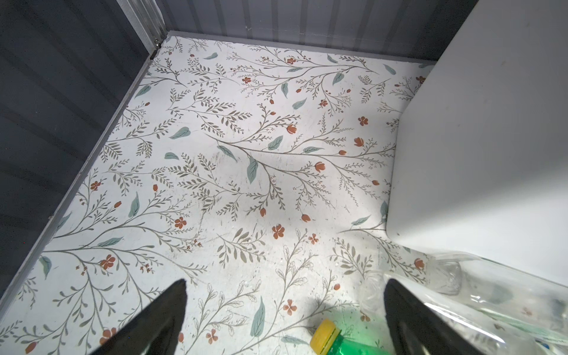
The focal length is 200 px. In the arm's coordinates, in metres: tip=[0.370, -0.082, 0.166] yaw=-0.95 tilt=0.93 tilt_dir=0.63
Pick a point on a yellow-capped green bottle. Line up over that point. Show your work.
Yellow-capped green bottle: at (325, 338)
Going straight down, the gripper lands at: (282, 288)
Offset right in the image ≈ 0.041 m
Offset up in the image ≈ -0.039 m
Image right, in the arm's axes = (cos(yaw), sin(yaw)) = (cos(-0.95), sin(-0.95)) = (0.582, -0.813)
Image up, in the arm's axes = (-sin(yaw), cos(yaw)) = (0.813, 0.582)
Move = offset right * image right + offset up * image up = 0.041 * (0.582, -0.813) + (-0.039) * (0.813, 0.582) = (-0.008, -0.056) m
Target = tip + move = (0.370, -0.082) + (-0.008, -0.056) = (0.362, -0.138) m
Length of the move = sqrt((-0.008)^2 + (-0.056)^2) = 0.057 m
Already lined up (within 0.02 m)? 0.057 >= 0.02, so no
